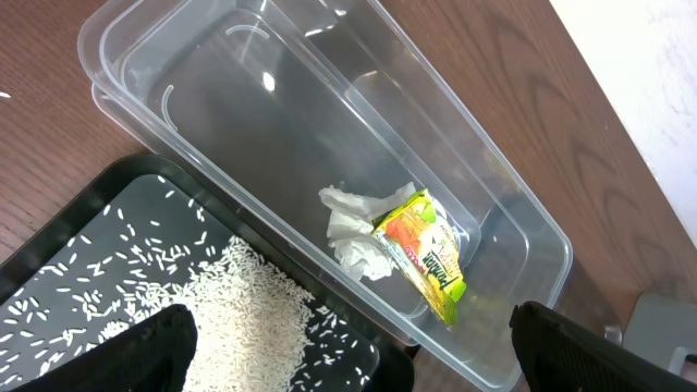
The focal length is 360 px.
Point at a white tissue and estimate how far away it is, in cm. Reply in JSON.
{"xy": [359, 252], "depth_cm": 26.2}
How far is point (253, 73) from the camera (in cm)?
26.5
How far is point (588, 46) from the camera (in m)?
0.45
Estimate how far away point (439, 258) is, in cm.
30.2
